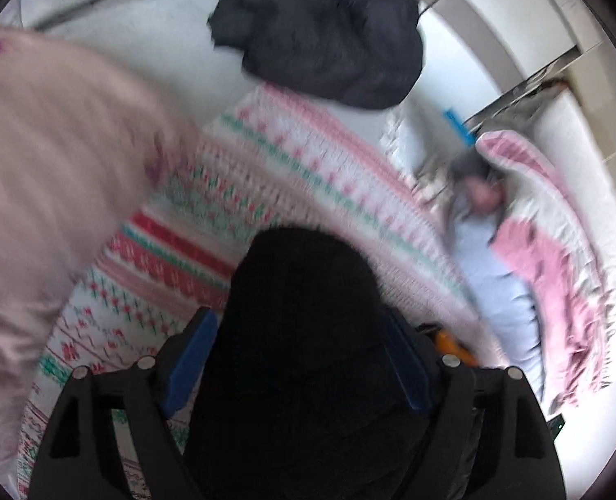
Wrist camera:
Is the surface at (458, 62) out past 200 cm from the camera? Nope
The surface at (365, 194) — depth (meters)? 0.320
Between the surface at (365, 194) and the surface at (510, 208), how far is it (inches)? 10.2
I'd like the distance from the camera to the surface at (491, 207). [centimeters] 35.6
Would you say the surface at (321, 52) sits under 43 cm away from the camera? Yep
